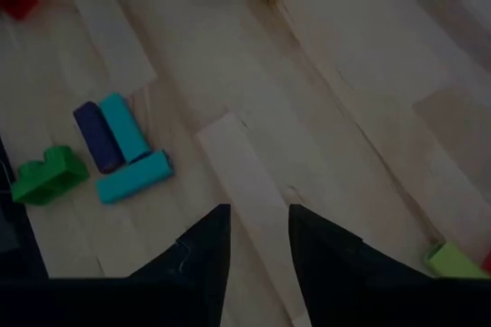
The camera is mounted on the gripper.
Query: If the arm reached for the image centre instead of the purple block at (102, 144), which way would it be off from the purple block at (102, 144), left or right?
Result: right
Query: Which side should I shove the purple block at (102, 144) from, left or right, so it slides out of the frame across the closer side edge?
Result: right
